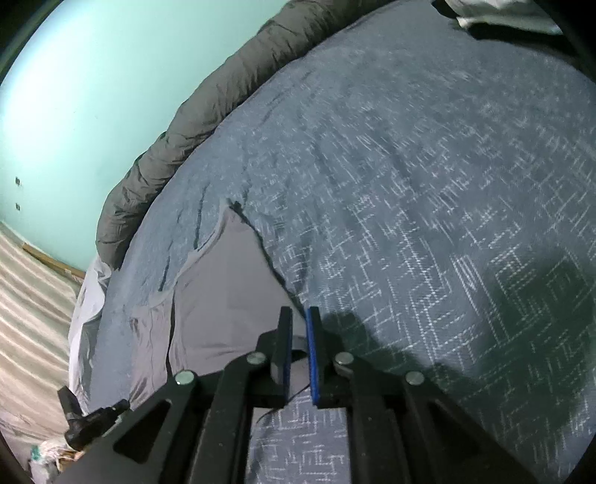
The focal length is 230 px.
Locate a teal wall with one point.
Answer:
(93, 93)

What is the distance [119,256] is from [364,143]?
1147 millimetres

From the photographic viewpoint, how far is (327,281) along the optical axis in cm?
15.4

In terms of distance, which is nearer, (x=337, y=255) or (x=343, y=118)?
(x=337, y=255)

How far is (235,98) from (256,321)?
0.737 m

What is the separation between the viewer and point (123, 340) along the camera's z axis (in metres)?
0.417

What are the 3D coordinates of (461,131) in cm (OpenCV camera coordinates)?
(11.9, -9.1, 11.7)

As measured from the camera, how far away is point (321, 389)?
6.8 centimetres

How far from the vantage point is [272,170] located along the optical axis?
0.266m

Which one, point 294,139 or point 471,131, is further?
point 294,139

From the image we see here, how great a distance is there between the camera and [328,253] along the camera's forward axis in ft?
0.531

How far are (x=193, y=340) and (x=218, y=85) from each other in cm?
78.7

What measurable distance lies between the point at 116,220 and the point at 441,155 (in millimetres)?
1124

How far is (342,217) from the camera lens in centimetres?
16.5

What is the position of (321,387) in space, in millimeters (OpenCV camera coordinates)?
(8, 45, 69)

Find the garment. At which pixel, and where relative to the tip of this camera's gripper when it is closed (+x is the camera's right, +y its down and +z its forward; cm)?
(220, 298), offset (-7.9, 0.5, 8.8)

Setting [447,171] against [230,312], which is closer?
[447,171]

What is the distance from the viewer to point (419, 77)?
0.166 m

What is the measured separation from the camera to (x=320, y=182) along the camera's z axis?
19.8 centimetres
